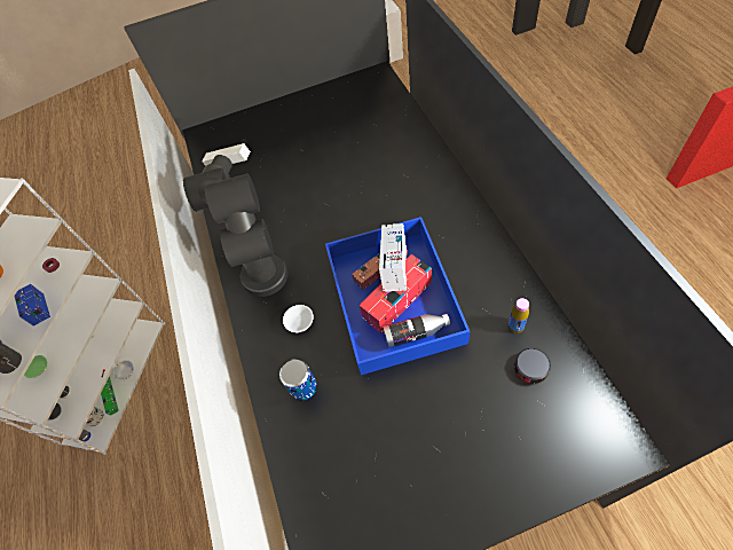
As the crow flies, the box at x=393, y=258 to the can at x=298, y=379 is 40 centimeters.
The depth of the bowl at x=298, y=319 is 144 centimeters.
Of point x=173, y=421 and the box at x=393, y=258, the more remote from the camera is point x=173, y=421.
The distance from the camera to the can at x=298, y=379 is 123 centimeters.
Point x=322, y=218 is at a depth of 164 centimeters.
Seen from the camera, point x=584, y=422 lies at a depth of 121 centimeters.
